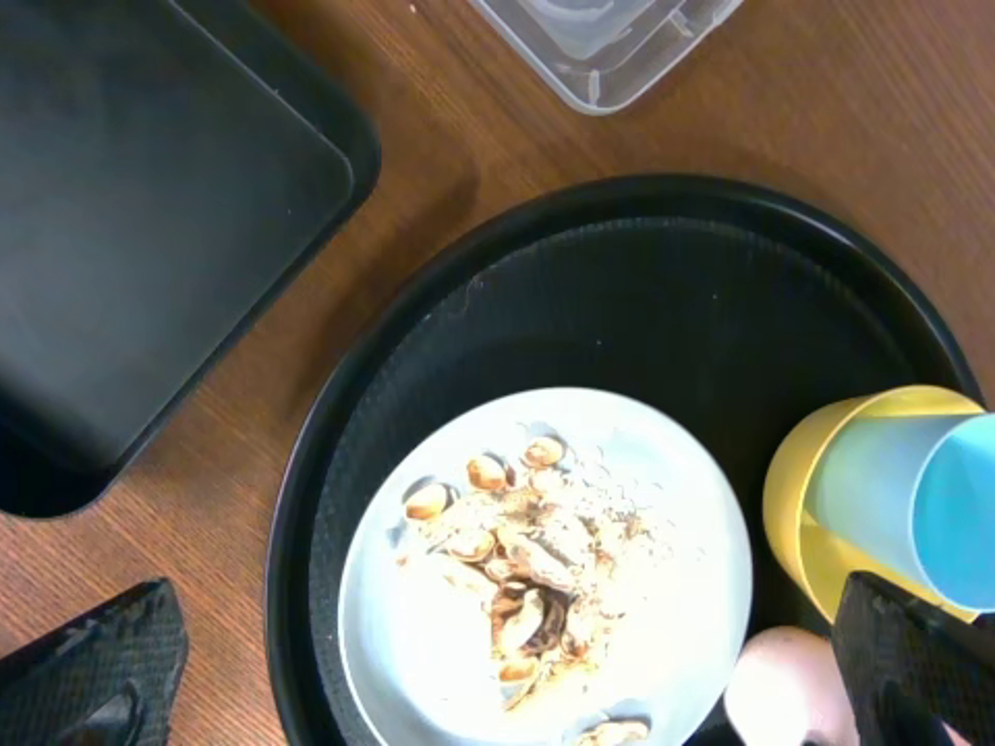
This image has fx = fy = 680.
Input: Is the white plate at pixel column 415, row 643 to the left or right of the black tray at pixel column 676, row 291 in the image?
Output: Left
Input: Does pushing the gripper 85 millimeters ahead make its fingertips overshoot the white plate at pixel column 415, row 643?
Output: No
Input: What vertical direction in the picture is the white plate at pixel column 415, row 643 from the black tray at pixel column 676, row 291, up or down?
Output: Down
